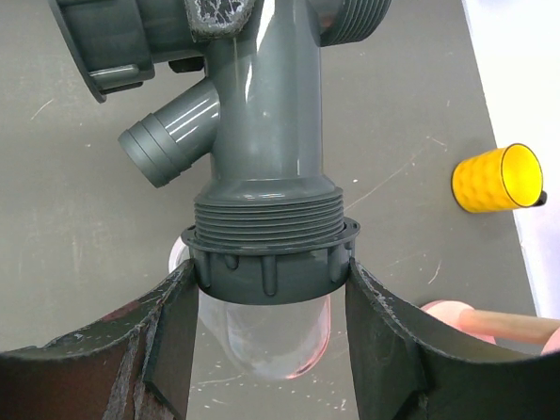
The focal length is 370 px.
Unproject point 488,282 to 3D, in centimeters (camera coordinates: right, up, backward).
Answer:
(32.4, -11.2, -56.0)

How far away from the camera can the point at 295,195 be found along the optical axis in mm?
118

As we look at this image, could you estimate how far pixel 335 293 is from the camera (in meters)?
0.449

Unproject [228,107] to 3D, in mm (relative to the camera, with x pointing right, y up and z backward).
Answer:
(-17, 33, -122)

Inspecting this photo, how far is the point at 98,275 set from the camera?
346 millimetres

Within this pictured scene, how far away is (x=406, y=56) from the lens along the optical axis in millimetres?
550

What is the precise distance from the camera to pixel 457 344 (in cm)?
7.1

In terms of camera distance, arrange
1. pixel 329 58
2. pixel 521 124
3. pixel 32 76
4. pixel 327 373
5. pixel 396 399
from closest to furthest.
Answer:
pixel 396 399
pixel 32 76
pixel 327 373
pixel 329 58
pixel 521 124

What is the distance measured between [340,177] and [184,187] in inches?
7.75

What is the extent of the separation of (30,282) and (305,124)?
12.47 inches

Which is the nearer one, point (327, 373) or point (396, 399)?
point (396, 399)

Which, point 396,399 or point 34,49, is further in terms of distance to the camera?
point 34,49

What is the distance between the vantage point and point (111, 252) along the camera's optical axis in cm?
35.3

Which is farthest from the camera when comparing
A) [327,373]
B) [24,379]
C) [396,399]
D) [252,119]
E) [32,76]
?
[327,373]

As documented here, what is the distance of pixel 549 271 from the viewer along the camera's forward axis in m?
0.600

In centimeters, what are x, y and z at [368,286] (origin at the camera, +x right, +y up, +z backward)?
(2.7, -2.4, -11.3)

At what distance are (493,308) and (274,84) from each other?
58.2 centimetres

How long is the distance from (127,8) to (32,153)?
11.68 inches

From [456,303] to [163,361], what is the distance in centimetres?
49.0

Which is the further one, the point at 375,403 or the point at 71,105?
the point at 71,105

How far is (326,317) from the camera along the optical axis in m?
0.146

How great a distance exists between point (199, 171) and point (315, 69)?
0.289m

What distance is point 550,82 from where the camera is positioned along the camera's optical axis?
55.1 centimetres
